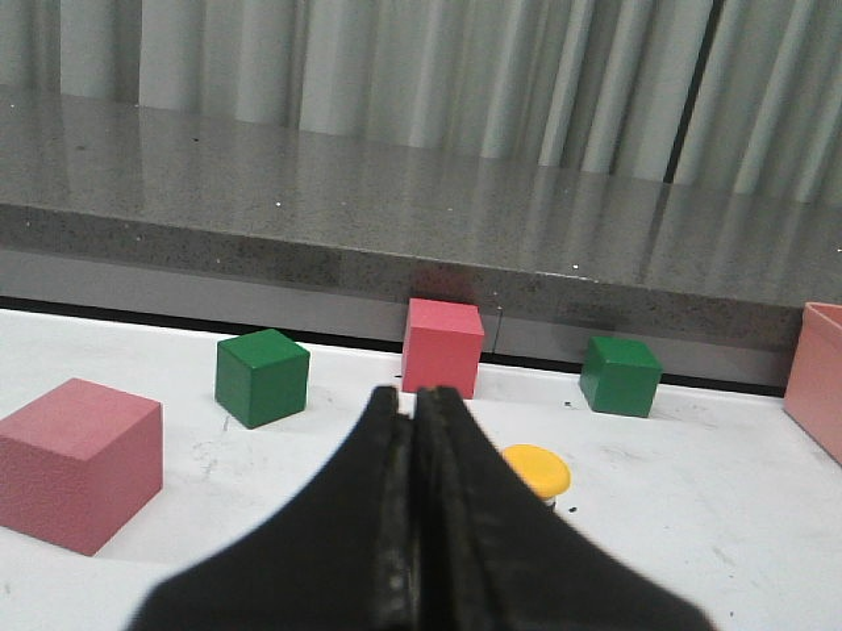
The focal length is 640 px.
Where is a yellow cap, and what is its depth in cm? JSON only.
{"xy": [534, 468], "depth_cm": 33.1}
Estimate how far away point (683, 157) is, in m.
1.171
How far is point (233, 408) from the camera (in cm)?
46.1
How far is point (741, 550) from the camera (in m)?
0.409
